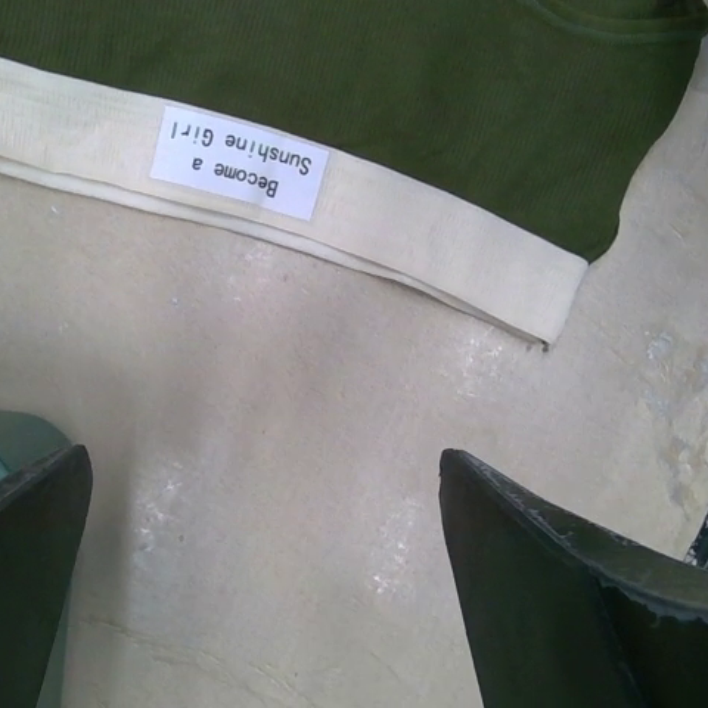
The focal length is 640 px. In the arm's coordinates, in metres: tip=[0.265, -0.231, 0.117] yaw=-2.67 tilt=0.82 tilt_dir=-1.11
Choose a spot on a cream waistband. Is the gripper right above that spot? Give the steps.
Cream waistband: at (102, 164)
Going straight down, the gripper lands at: (271, 413)
Gap right in the picture ≈ -0.066 m
Gap up in the picture ≈ 0.098 m
Picture right, in the arm's axes = (cos(yaw), sin(yaw)) = (cos(-2.67), sin(-2.67)) = (-0.891, -0.454)
Picture up, in the arm's axes = (-sin(yaw), cos(yaw)) = (0.454, -0.891)
Move = gap right × picture right + gap up × picture up = -0.066 × (-0.891, -0.454) + 0.098 × (0.454, -0.891) = (0.103, -0.057) m
Goal = tip + move = (0.265, -0.231) + (0.103, -0.057) = (0.368, -0.288) m
Distance to move = √(0.103² + (-0.057)²) = 0.118 m
Lined up (within 0.02 m)? 0.118 ≥ 0.02, so no
